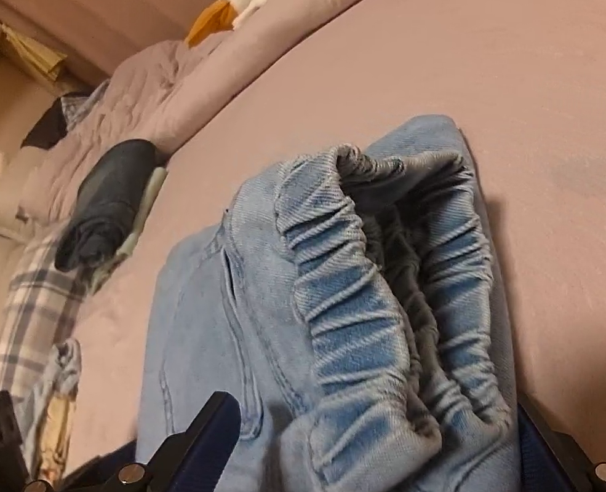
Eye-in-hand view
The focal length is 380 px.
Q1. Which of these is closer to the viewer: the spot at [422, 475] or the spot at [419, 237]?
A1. the spot at [422, 475]

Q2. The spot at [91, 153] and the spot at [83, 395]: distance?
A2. 62.8 cm

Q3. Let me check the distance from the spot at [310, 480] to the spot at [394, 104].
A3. 18.9 cm

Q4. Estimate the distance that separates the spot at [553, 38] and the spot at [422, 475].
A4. 19.2 cm

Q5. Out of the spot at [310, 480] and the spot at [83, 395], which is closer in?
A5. the spot at [310, 480]

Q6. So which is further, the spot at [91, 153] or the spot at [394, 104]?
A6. the spot at [91, 153]

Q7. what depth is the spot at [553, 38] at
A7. 13.5 cm

